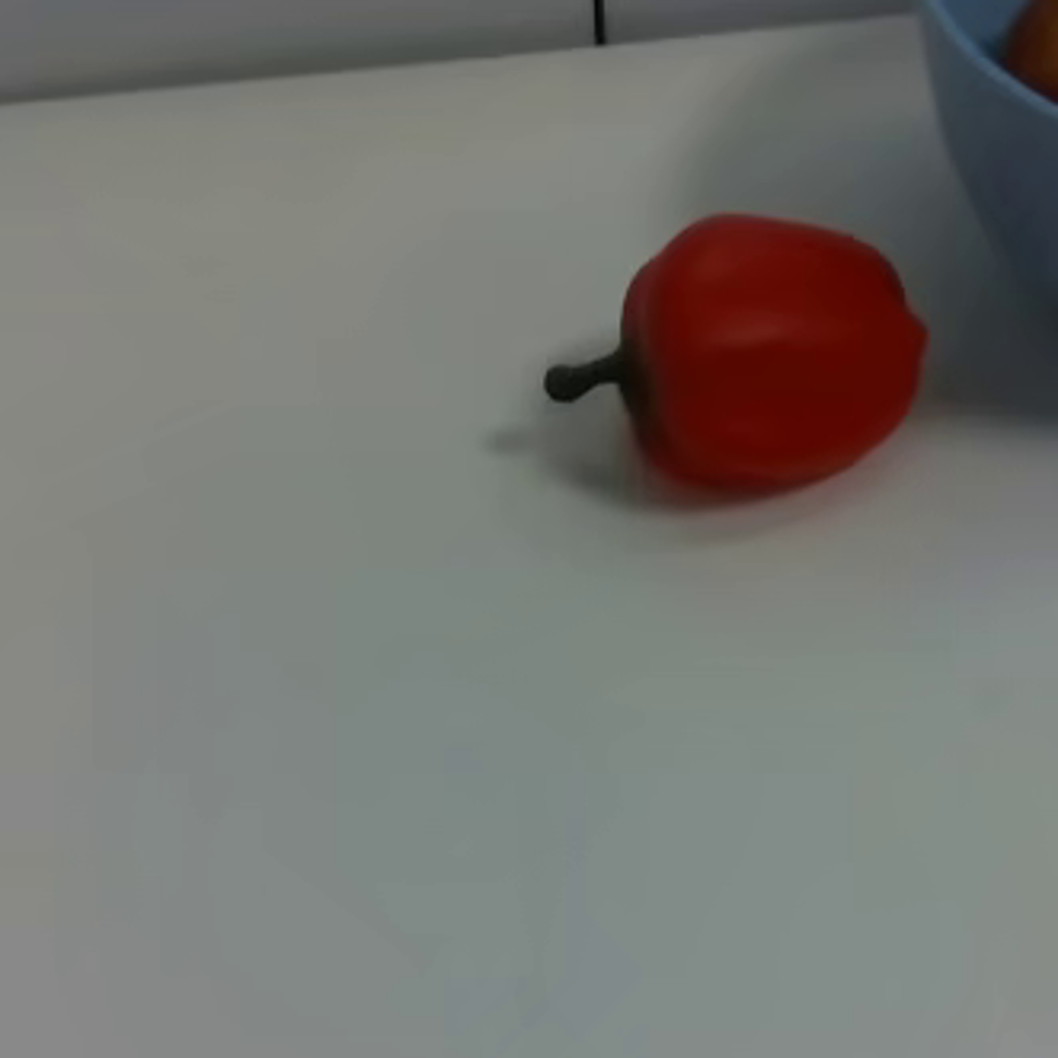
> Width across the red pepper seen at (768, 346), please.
My estimate is 7.4 centimeters.
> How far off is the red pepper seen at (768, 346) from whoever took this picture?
The depth is 47.4 centimeters.
